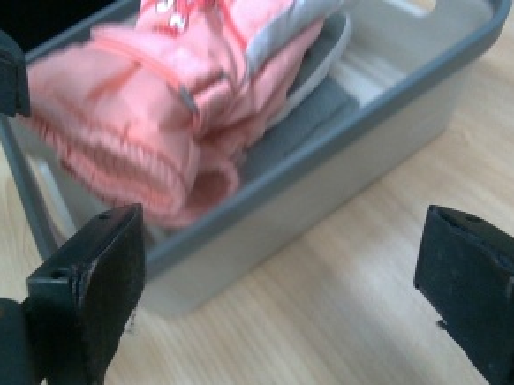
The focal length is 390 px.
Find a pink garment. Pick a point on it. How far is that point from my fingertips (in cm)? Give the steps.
Where the fingertips would meet: at (273, 234), depth ≈ 11.2 cm
Pink garment: at (156, 99), depth ≈ 15.1 cm
Ahead = object depth - fingertip depth = 15.1 - 11.2 = 3.9 cm
Right of the fingertips ≈ -4.3 cm
Down from the fingertips ≈ -5.1 cm
Distance = √(ahead² + right² + down²) = √(3.9² + (-4.3)² + (-5.1)²) = 7.7 cm
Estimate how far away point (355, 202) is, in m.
0.25
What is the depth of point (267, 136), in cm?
25.9
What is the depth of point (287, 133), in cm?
25.8
